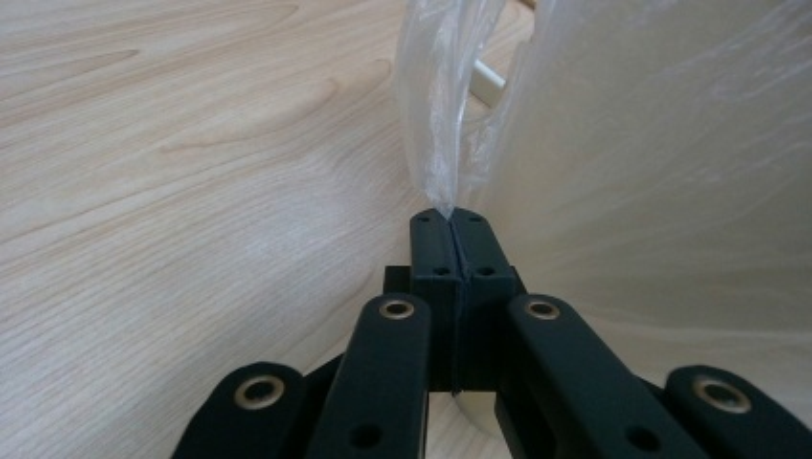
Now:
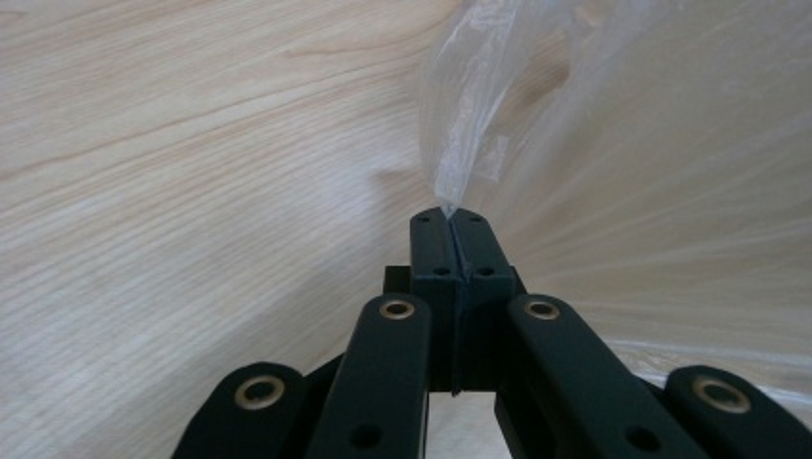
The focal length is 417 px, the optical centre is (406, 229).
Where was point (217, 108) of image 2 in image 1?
[84, 210]
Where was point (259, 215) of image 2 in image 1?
[124, 316]
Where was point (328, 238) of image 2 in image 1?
[195, 332]
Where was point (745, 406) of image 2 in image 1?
on the gripper
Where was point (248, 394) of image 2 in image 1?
on the gripper
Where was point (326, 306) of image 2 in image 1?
[189, 402]
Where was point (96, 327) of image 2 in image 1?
out of view
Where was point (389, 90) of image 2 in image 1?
[264, 179]
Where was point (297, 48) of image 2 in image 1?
[173, 143]
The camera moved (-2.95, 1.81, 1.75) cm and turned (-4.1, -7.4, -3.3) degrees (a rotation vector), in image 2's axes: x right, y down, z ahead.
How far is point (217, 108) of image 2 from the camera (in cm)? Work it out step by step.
Same point in image 1: (84, 210)
Lens distortion: small
Without the rotation = (84, 210) rotated by (4.1, 7.4, 3.3) degrees = (163, 167)
Disparity in y = 167 − 108 = 59 px
Pixels from centre = 167 − 229 = -62 px
Depth = (focal length × move down − pixels from centre × move ahead) ÷ disparity = (417 × 1.81 − (-62) × 1.75) ÷ 59 = (754.77 − (-108.5)) ÷ 59 = 863.27 ÷ 59 = 14.6 cm
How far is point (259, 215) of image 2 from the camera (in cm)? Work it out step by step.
Same point in image 1: (124, 316)
Lens distortion: small
Without the rotation = (124, 316) rotated by (4.1, 7.4, 3.3) degrees = (196, 267)
Disparity in x = 196 − 259 = -63 px
Pixels from centre = 196 − 406 = -210 px
Depth = (focal length × move right − pixels from centre × move ahead) ÷ disparity = (417 × (-2.95) − (-210) × 1.75) ÷ (-63) = (-1230.15 − (-367.5)) ÷ (-63) = -862.65 ÷ (-63) = 13.7 cm
